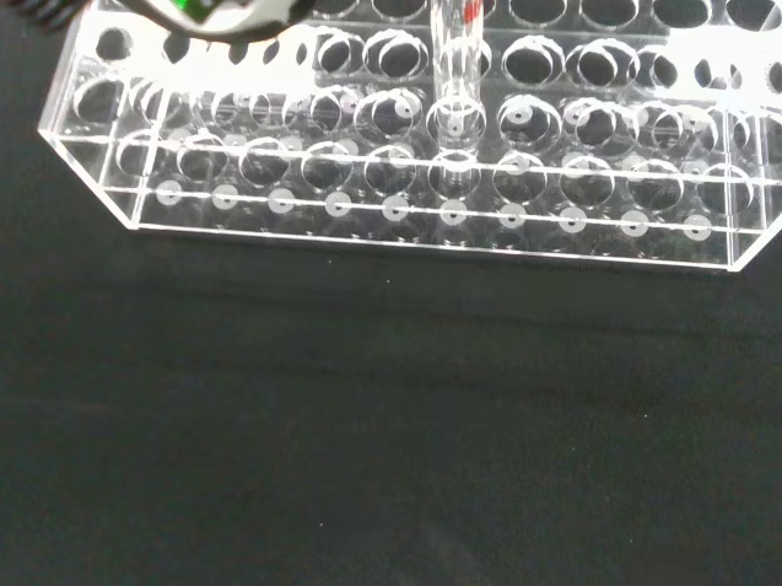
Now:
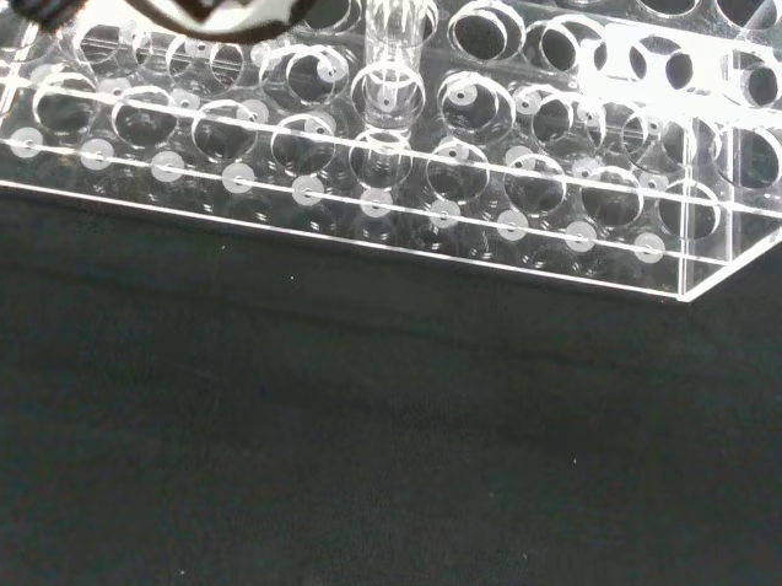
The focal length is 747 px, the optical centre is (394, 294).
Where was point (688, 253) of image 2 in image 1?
[732, 227]
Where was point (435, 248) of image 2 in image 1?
[507, 247]
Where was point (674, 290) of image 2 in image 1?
[724, 262]
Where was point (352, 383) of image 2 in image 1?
[446, 364]
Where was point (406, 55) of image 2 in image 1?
[469, 89]
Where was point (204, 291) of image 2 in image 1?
[318, 298]
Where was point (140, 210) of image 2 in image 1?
[262, 238]
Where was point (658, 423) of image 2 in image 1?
[719, 378]
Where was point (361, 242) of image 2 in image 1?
[443, 246]
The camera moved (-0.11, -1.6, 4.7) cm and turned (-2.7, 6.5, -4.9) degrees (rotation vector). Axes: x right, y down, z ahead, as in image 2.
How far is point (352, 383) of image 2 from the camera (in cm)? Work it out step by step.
Same point in image 1: (446, 364)
Lens distortion: small
Without the rotation = (446, 364) rotated by (2.7, -6.5, 4.9) degrees = (357, 329)
Parallax in y = 329 - 383 = -54 px
Pixels from centre = 329 - 294 = 35 px
Depth = (focal length · move down - pixels from centre · move ahead) / parallax = (747 · (-1.6) - 35 · 4.7) / (-54) = (-1195.2 - 164.5) / (-54) = -1359.7 / (-54) = 25.2 cm
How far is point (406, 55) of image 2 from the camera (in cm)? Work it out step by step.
Same point in image 1: (469, 89)
Lens distortion: small
Without the rotation = (469, 89) rotated by (2.7, -6.5, 4.9) degrees = (403, 56)
Parallax in x = 403 - 406 = -3 px, too small to triangulate
Estimated depth ≈ 20.9 cm
